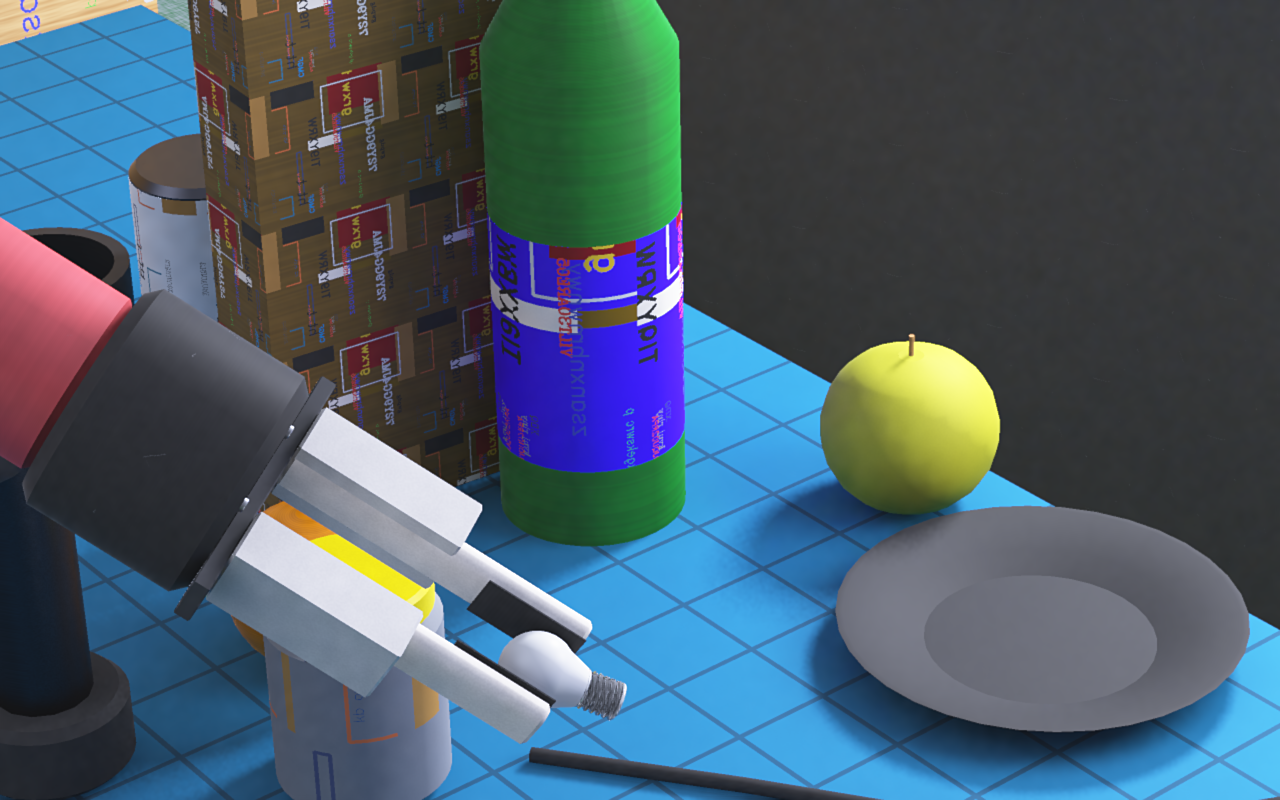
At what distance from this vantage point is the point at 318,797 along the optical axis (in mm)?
1270

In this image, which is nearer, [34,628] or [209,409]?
[209,409]

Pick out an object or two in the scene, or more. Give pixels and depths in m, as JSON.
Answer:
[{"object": "bulb", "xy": [562, 674], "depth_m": 1.035}]

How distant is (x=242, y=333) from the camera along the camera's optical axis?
143.4 centimetres

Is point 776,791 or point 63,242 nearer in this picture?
point 776,791

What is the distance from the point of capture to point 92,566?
1451 millimetres

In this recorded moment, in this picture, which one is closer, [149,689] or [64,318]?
[64,318]

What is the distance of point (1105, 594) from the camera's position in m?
1.406

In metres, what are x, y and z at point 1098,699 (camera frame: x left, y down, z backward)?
(-0.195, 0.127, -1.333)

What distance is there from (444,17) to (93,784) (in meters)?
0.370

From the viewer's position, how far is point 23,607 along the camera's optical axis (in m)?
1.259

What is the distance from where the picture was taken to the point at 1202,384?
1.765 metres

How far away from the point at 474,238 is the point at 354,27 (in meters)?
0.131

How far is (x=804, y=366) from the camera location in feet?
6.754

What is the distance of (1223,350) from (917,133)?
25.3cm

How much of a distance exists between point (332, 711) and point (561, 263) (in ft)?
0.813

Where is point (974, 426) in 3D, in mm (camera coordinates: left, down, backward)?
(-153, 12, -1439)

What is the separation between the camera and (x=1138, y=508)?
6.044ft
